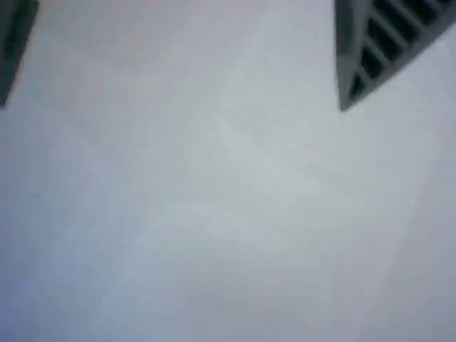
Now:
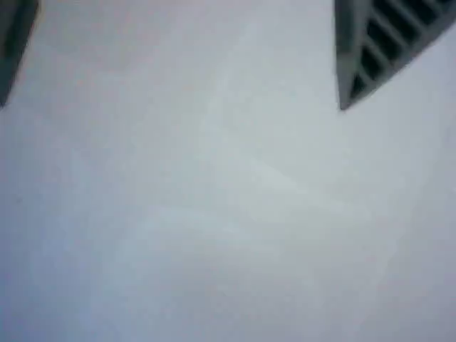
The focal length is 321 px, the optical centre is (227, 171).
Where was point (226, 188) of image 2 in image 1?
[227, 196]
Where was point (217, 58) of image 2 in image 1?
[218, 71]
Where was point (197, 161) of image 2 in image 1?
[198, 170]
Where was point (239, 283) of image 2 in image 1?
[240, 289]
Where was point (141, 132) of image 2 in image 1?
[145, 141]
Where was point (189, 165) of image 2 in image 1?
[191, 174]
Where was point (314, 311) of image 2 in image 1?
[313, 316]
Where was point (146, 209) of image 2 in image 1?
[149, 217]
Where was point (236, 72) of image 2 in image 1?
[236, 84]
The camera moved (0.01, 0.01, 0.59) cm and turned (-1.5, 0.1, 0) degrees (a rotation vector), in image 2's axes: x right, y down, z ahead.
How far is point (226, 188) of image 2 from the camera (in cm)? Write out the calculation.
Match in image 1: (227, 196)
Lens distortion: small
Corrected for the turn = (227, 196) rotated by (1.5, -0.1, 0) degrees = (226, 188)
Parallax in x = 226 − 226 = 0 px, too small to triangulate
Estimated depth ≈ 18.8 cm
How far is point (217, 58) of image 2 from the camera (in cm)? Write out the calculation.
Match in image 1: (218, 71)
Lens distortion: small
Corrected for the turn = (218, 71) rotated by (1.5, -0.1, 0) degrees = (217, 62)
Parallax in y = 62 − 58 = 4 px, too small to triangulate
Estimated depth ≈ 17.9 cm
